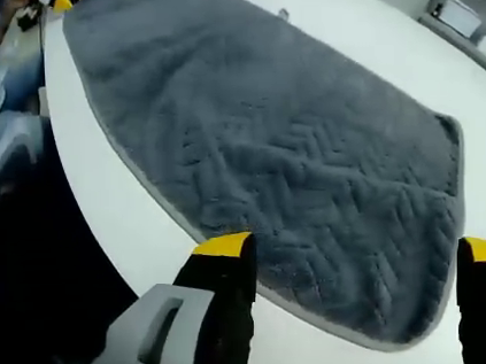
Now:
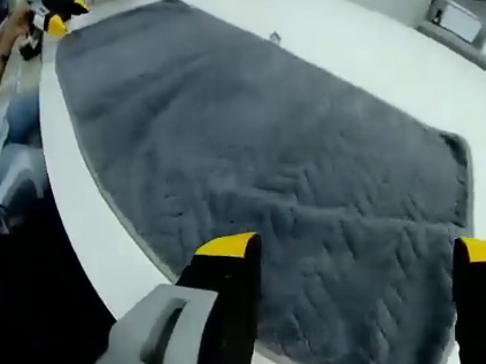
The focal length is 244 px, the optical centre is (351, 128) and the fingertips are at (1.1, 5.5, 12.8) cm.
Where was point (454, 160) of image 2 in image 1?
[447, 139]
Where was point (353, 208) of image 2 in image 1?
[357, 169]
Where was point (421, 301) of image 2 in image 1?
[418, 257]
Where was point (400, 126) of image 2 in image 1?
[399, 103]
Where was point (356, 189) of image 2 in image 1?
[359, 153]
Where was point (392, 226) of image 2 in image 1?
[392, 187]
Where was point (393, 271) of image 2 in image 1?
[394, 226]
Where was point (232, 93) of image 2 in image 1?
[243, 59]
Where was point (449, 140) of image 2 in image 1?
[444, 122]
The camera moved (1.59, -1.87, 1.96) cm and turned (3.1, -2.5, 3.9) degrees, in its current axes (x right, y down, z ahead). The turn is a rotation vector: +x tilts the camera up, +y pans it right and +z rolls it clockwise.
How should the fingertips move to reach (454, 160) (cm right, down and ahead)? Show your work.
In image 1: (447, 139)
Lens distortion: too large to triangulate
Estimated depth ≈ 29.7 cm
Right of the camera ≈ 13.4 cm
Down from the camera ≈ 4.1 cm
Offset = (right, down, depth) - fingertips = (13.4, 4.1, 29.7) - (1.1, 5.5, 12.8) = (12.3, -1.4, 16.9) cm
Between the fingers? no
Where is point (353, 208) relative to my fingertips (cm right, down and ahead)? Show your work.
In image 1: (357, 169)
Lens distortion: too large to triangulate
Estimated depth ≈ 19.3 cm
Right of the camera ≈ 0.1 cm
Down from the camera ≈ 6.6 cm
Offset = (right, down, depth) - fingertips = (0.1, 6.6, 19.3) - (1.1, 5.5, 12.8) = (-1.0, 1.1, 6.5) cm
Between the fingers? no
